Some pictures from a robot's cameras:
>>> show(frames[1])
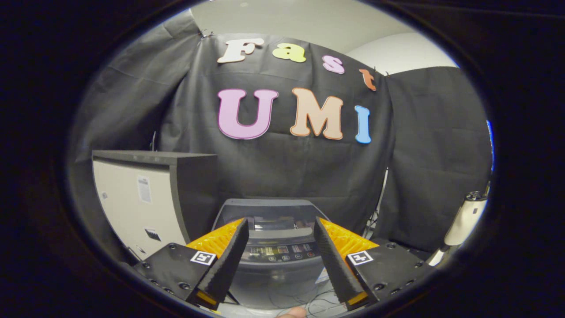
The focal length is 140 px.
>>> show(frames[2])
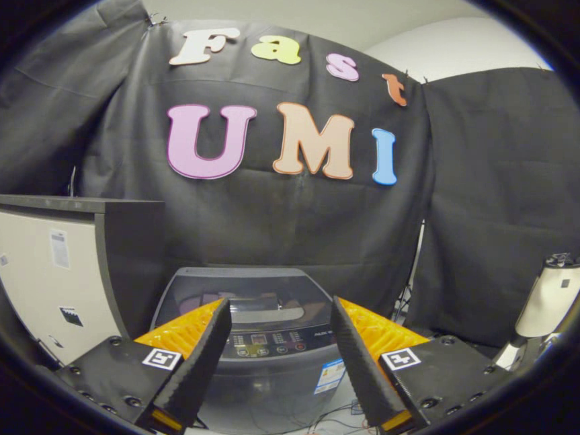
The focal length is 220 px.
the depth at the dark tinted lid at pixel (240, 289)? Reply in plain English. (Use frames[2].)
It's 47.5 centimeters away.
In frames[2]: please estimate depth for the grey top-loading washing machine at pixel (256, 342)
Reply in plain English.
Estimated at 31.5 centimeters.
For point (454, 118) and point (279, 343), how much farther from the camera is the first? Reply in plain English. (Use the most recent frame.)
Estimated 43.9 centimeters.
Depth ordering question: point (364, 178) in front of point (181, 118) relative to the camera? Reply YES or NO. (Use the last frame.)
NO
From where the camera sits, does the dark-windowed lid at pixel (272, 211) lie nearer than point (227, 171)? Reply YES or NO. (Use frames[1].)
YES
